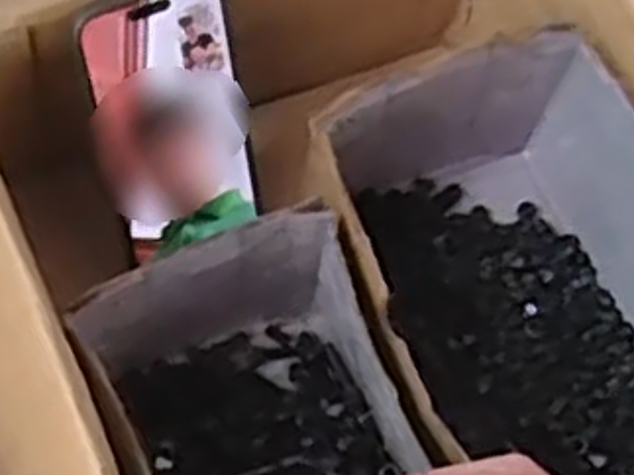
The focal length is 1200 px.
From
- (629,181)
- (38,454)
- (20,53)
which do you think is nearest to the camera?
(38,454)

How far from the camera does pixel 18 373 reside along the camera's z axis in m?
0.469

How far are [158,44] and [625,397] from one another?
0.281m

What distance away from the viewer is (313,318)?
1.980 feet

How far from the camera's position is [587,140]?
60.3 cm

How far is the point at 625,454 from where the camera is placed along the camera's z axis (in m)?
0.576

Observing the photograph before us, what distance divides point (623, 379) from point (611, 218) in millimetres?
79

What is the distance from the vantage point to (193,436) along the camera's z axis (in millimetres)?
564

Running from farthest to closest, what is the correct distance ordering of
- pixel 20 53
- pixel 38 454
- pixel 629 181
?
pixel 629 181 → pixel 20 53 → pixel 38 454

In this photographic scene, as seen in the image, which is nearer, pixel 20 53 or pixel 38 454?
pixel 38 454

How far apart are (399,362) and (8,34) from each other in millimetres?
217

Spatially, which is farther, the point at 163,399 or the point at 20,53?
the point at 163,399

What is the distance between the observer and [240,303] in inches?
21.94

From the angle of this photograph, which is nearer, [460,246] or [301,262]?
[301,262]

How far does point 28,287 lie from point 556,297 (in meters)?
0.284

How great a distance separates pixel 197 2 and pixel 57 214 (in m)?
0.138

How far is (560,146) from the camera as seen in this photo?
24.95 inches

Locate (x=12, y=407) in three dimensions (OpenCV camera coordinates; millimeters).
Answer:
(-126, 70, 486)

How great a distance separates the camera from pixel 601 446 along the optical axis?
0.580 meters

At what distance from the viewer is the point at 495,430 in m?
0.579

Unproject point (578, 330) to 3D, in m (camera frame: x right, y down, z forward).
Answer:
(0.130, 0.047, 0.617)

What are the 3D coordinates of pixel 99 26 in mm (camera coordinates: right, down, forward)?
(-94, -91, 522)

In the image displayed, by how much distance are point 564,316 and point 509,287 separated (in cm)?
3.1
